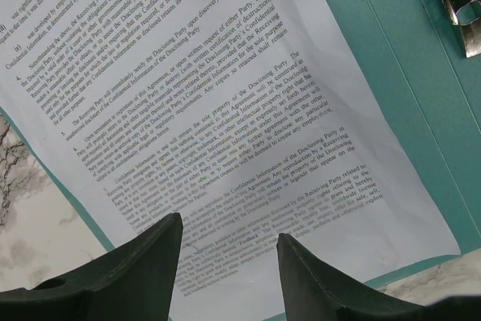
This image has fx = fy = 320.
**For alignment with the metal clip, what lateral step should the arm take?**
12.3 cm right

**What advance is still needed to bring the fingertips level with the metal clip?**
~7.8 cm

